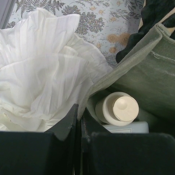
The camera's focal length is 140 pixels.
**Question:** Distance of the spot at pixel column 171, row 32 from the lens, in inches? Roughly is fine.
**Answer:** The depth is 11 in.

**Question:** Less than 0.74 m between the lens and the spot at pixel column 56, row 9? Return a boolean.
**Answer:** true

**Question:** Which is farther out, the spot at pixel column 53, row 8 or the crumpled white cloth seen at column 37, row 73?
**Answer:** The spot at pixel column 53, row 8 is farther.

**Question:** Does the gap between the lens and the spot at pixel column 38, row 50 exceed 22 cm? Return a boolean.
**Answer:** true

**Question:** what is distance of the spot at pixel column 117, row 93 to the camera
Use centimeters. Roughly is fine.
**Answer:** It's about 27 cm away.

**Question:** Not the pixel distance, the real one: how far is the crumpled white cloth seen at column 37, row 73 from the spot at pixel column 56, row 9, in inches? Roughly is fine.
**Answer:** approx 9 in

